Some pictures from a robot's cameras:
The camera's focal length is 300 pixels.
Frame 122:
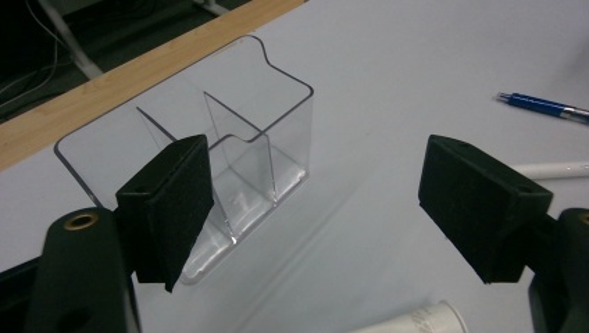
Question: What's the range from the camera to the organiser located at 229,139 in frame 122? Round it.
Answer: roughly 0.15 meters

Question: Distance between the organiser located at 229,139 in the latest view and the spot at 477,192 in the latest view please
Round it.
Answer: roughly 0.10 meters

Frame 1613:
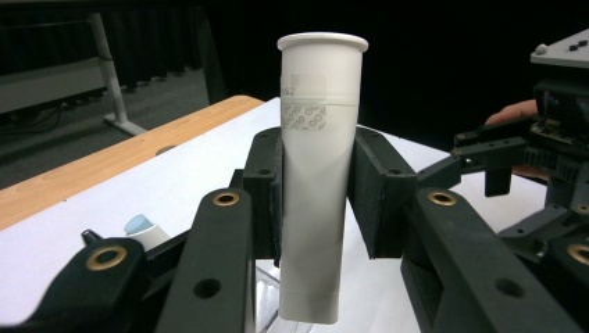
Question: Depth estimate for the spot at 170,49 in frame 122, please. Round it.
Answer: roughly 0.40 meters

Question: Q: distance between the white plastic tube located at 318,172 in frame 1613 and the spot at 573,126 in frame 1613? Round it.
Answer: roughly 0.20 meters

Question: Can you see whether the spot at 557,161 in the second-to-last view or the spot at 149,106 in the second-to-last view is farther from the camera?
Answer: the spot at 557,161 in the second-to-last view

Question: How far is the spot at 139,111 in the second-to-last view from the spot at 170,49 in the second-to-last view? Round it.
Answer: roughly 0.27 meters

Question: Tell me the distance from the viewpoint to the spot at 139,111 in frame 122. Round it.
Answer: roughly 0.17 meters

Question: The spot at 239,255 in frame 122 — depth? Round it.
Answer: roughly 0.21 meters

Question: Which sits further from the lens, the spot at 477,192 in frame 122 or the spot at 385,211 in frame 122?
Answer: the spot at 385,211 in frame 122

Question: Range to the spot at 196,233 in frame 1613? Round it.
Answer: roughly 0.06 meters

